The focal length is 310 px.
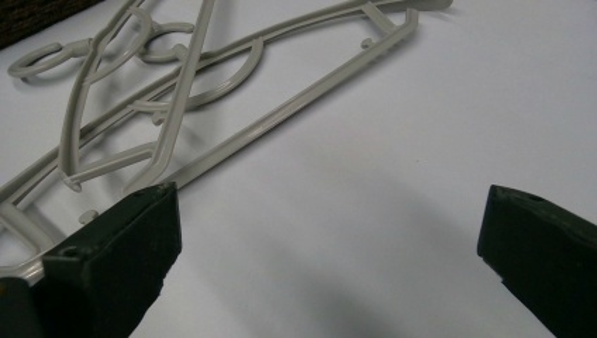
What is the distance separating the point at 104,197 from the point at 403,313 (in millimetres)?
187

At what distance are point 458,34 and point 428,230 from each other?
0.613 ft

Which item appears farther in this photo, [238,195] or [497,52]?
[497,52]

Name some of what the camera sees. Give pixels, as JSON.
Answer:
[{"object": "crossed hangers", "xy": [211, 90]}]

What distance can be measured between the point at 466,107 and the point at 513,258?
164 mm

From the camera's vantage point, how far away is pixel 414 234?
16.3 centimetres

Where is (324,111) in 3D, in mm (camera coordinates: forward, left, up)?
(220, -19, 41)

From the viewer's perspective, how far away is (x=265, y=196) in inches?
7.29

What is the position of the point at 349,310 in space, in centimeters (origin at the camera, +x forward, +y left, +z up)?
(14.5, -2.5, -6.7)

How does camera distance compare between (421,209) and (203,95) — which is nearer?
(421,209)

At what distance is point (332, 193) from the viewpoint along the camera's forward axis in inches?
7.17

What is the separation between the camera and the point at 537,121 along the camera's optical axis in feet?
0.652

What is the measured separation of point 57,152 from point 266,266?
17.0cm

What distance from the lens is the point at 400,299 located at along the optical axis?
0.477 feet

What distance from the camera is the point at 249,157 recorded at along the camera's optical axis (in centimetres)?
20.3

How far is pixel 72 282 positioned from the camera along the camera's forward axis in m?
0.055

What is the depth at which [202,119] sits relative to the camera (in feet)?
0.746

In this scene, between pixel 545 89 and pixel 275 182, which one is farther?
pixel 545 89
